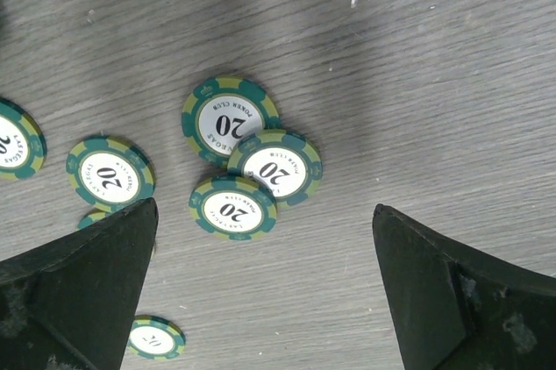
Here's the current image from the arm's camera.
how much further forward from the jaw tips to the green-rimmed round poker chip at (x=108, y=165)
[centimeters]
Approx. 2.6 centimeters.
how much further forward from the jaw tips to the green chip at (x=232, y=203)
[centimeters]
Approx. 1.4 centimeters.
